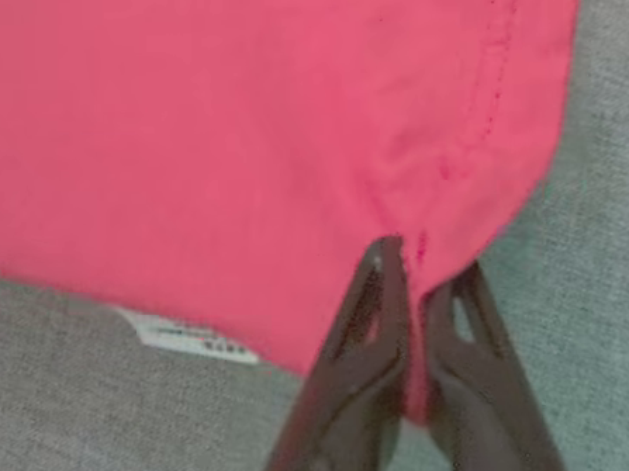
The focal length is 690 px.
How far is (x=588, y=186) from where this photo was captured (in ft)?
0.481

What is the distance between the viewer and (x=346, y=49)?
150mm

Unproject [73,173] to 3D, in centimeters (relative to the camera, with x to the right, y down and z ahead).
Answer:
(-5.5, -1.5, 16.8)

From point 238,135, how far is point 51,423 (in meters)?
0.085

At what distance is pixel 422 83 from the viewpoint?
0.467ft

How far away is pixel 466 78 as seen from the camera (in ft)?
0.460

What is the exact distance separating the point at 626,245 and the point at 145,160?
0.359 feet

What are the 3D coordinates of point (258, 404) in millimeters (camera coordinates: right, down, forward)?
(-12, 39, 164)

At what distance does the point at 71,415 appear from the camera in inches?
6.97

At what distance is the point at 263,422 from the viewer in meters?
0.164

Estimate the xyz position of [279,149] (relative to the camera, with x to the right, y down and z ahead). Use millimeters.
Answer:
(-7, -19, 151)

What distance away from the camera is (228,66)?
6.30 inches

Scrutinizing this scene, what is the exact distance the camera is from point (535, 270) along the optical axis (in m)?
0.149

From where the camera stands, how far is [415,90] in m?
0.142
